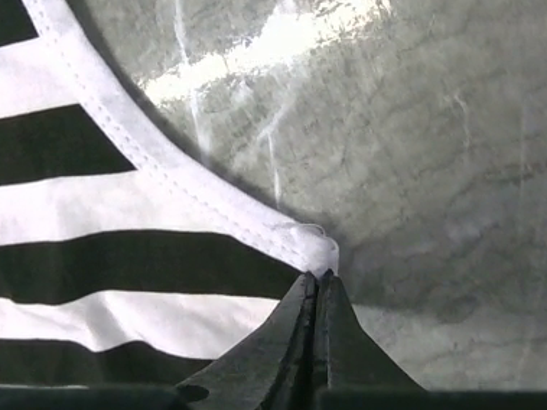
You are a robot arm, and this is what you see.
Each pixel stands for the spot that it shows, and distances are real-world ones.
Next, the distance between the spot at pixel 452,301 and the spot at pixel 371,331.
~25 mm.

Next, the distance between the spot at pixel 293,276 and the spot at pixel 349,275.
~15 mm.

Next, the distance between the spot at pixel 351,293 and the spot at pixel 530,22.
~79 mm.

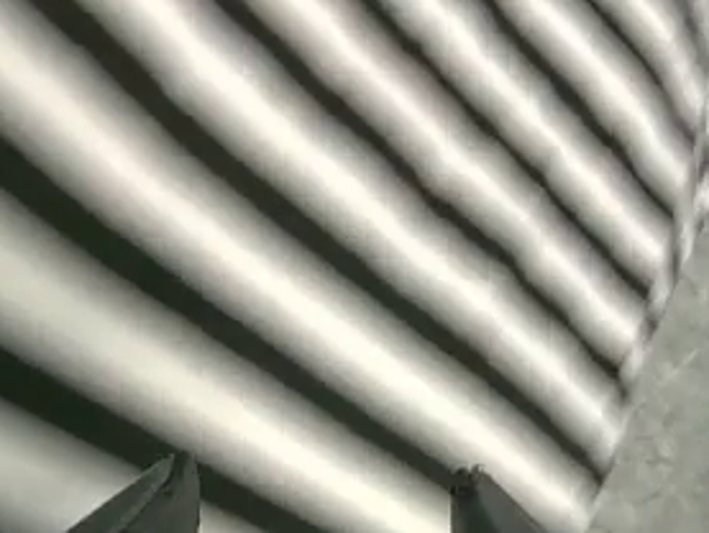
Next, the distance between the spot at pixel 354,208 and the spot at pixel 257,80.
~54 mm.

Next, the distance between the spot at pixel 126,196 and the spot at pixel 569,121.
~217 mm.

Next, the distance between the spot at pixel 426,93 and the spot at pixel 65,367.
~159 mm.

